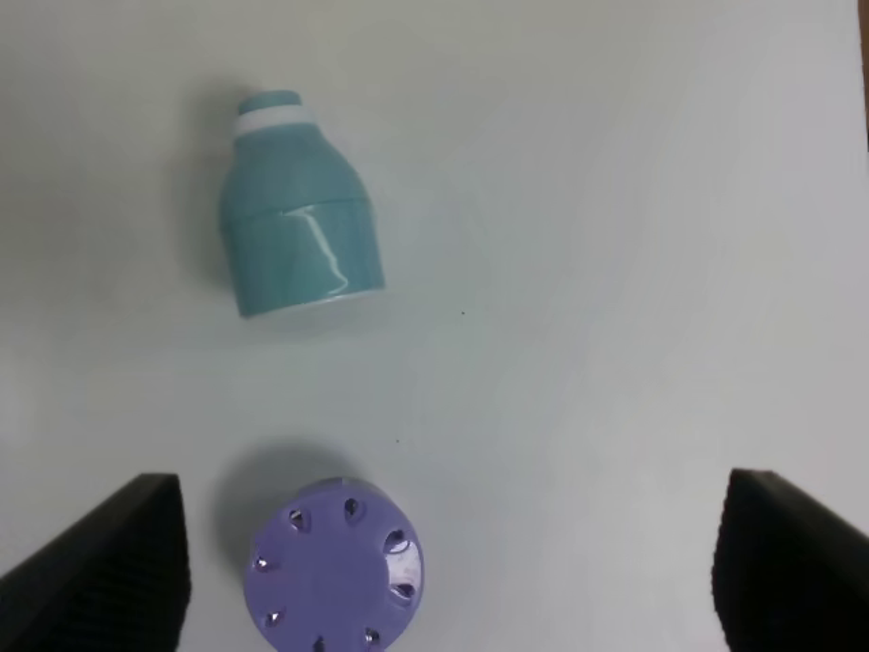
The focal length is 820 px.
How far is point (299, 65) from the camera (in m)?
0.40
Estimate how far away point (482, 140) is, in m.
0.41
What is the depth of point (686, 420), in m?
0.41
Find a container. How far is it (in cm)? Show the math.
Location: (336, 572)
Opposite edges: (250, 565), (422, 565)
Span in pixels = 422 − 250 = 172 px
True span ≈ 7.3 cm
Distance from the camera = focal length × true span / span in pixels = 820 × 7.3 / 172 = 34.8 cm
